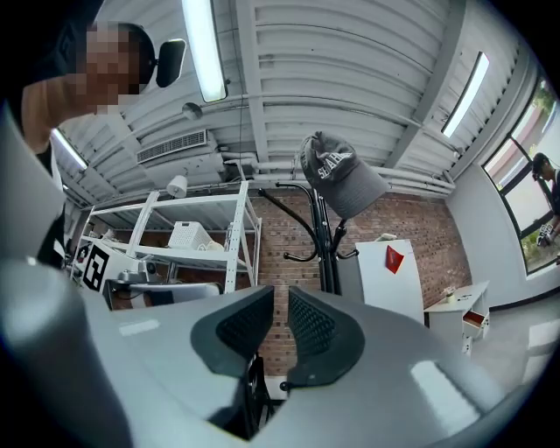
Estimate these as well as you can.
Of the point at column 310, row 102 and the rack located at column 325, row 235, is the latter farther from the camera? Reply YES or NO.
NO.
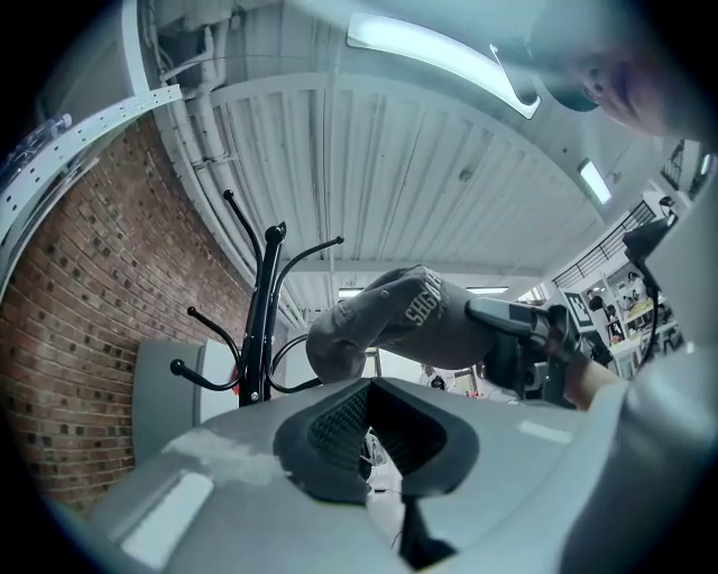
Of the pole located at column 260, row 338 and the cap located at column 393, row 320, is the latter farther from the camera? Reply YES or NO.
NO.
